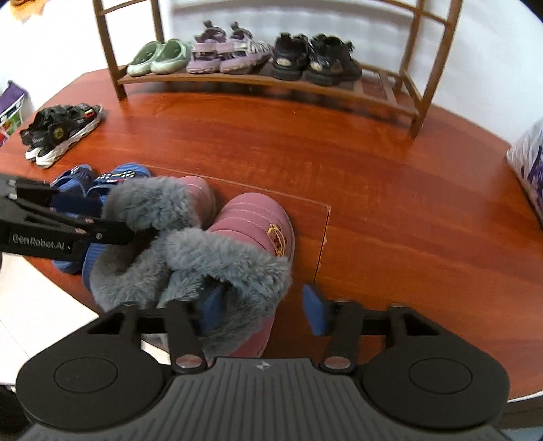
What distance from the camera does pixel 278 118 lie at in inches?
17.07

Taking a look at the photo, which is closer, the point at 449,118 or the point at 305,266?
the point at 305,266

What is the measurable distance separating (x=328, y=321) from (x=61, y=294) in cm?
31.5

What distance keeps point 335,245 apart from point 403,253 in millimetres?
91

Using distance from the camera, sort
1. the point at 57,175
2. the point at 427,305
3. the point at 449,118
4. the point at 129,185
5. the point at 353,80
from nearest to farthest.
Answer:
the point at 129,185 → the point at 427,305 → the point at 57,175 → the point at 353,80 → the point at 449,118

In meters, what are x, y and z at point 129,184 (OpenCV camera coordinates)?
(-0.108, -0.034, 0.180)

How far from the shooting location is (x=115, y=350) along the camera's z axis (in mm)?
54

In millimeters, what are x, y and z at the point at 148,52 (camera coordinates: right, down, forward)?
(-294, -439, 476)

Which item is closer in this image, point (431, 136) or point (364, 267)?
point (364, 267)

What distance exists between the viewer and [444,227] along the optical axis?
1.002 feet

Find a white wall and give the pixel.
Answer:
[51,41]

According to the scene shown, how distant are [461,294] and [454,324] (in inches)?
1.77

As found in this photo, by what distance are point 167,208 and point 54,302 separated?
226mm

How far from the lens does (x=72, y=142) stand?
0.396 m

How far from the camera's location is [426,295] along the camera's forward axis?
0.811 ft

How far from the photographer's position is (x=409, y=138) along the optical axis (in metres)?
0.431

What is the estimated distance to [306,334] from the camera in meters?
0.225

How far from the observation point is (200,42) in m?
0.396
